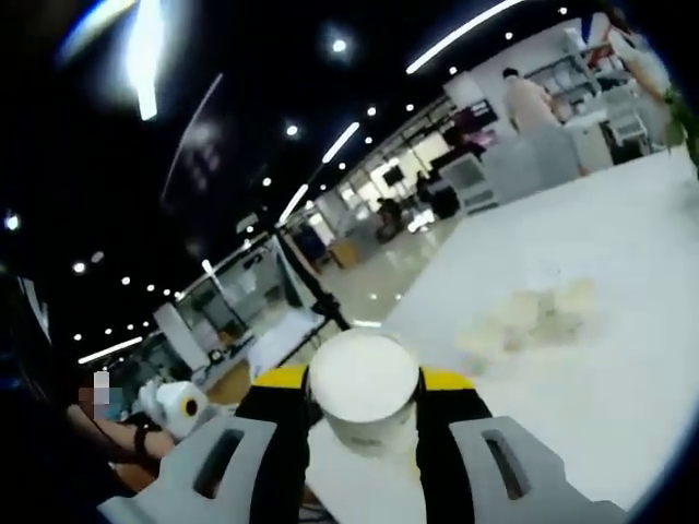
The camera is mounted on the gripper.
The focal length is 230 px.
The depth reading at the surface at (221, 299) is 18 feet.
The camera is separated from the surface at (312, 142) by 14 feet.
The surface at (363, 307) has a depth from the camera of 11 feet.
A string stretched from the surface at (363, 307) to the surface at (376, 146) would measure 14 feet.
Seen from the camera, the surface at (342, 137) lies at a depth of 14 feet.
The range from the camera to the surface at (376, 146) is 18 feet.
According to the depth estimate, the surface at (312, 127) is 12 feet from the camera.
